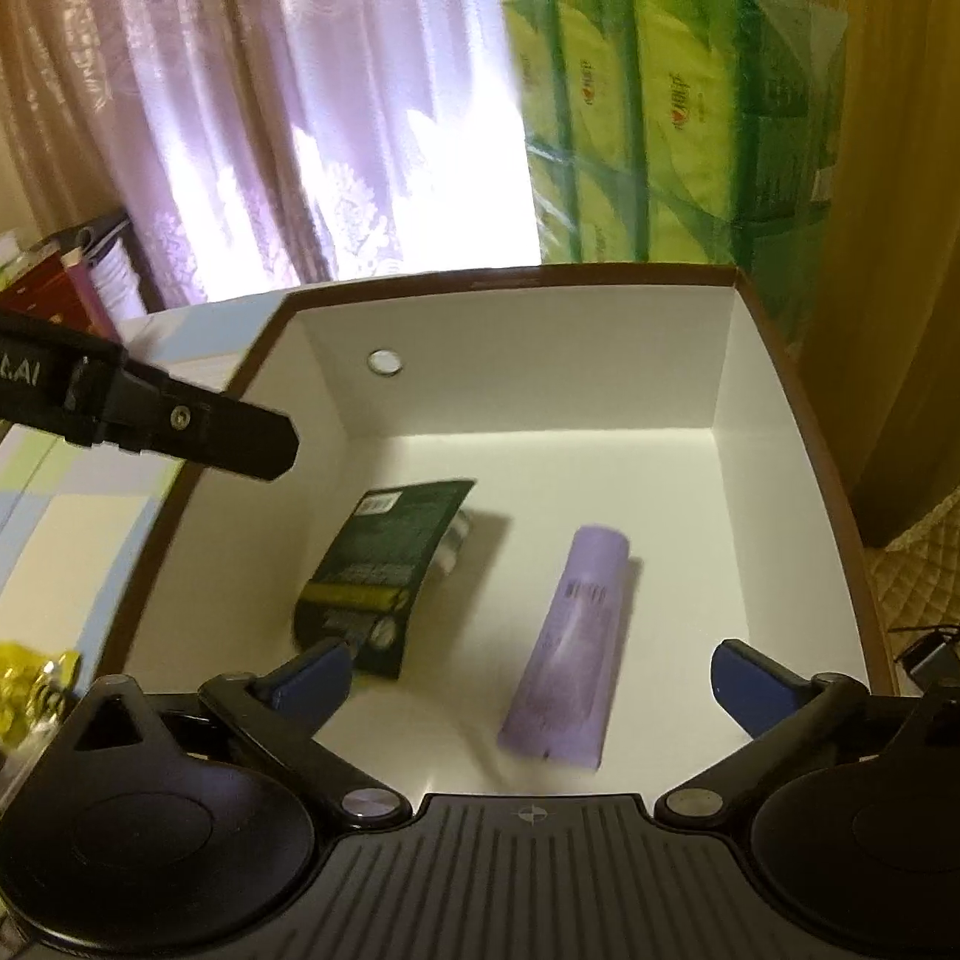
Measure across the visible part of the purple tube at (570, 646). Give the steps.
Real size ≈ 10.4 cm
Edge pixels: (546, 760), (596, 525)
Size in the image = √((596 - 546)² + (760 - 525)²) = 240 px
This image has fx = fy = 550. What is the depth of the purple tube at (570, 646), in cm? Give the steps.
Depth = focal length · real size / size in the image = 550 · 10.4 / 240 = 23.8 cm
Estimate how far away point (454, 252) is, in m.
1.180
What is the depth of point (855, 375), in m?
0.506
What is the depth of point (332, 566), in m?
0.266
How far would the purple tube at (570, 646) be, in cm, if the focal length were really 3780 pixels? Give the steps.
Depth = focal length · real size / size in the image = 3780 · 10.4 / 240 = 163.8 cm
